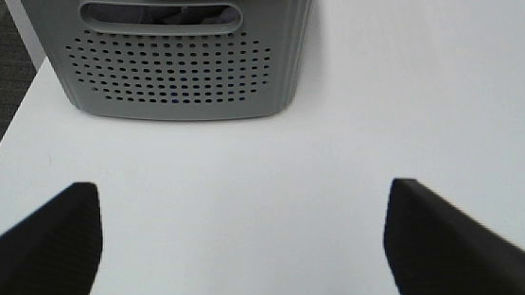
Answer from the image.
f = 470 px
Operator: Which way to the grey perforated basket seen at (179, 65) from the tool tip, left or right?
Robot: left
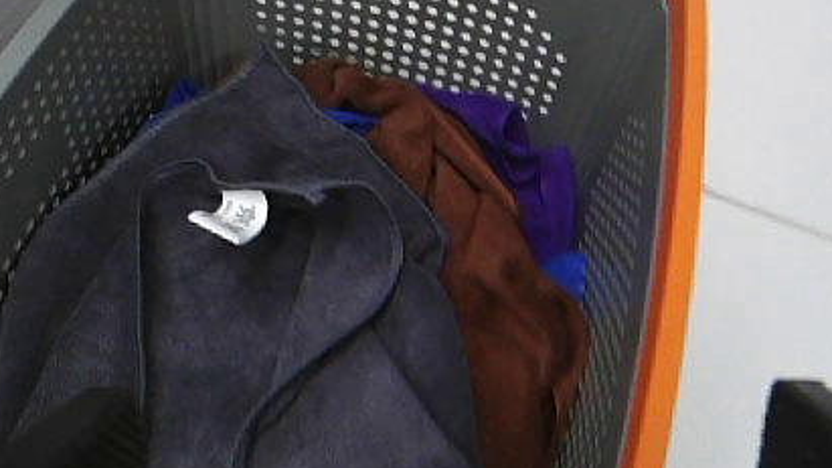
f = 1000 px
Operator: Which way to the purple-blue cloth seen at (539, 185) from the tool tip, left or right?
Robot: right
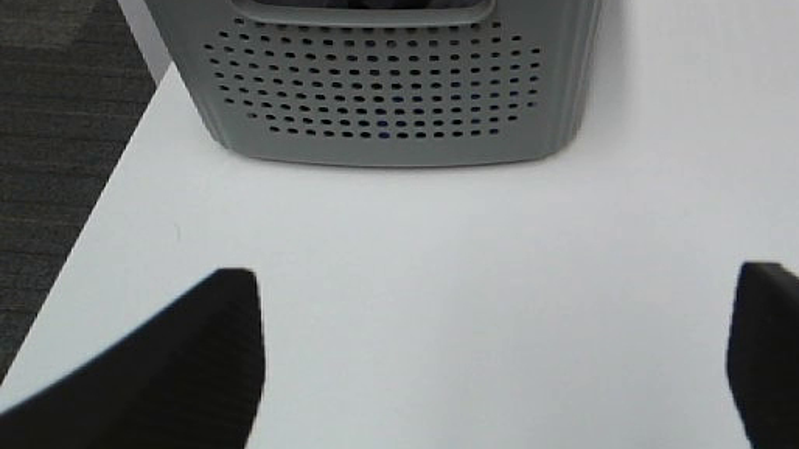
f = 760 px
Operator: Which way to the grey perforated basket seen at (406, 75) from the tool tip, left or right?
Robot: left
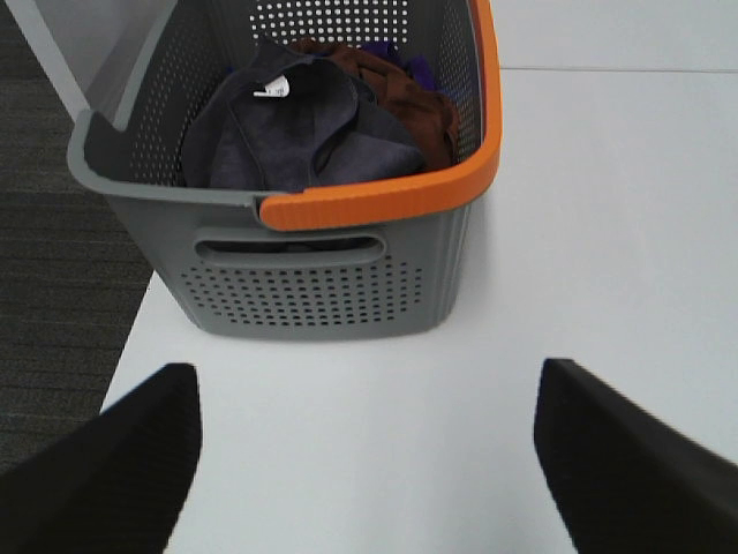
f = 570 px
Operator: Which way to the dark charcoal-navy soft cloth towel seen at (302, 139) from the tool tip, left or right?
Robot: left
